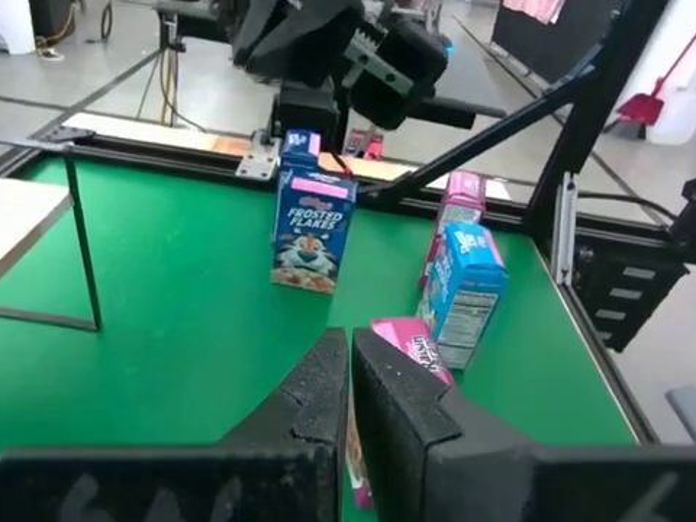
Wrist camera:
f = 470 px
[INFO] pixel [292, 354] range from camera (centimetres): 44
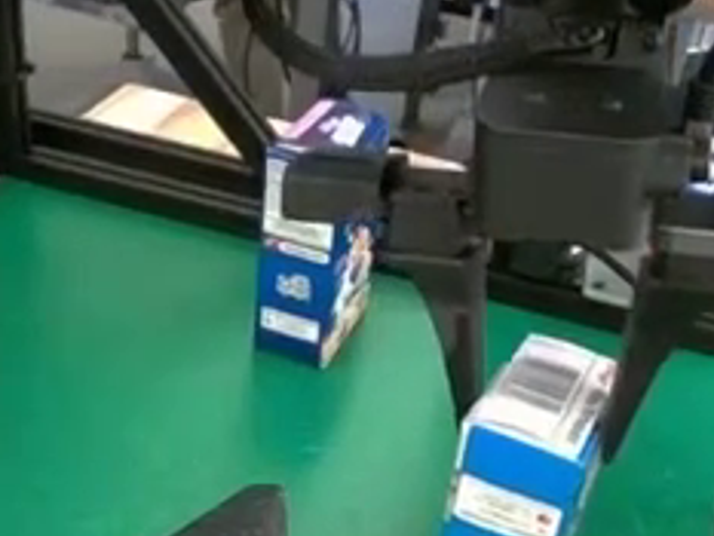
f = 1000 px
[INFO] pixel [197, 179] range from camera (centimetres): 70
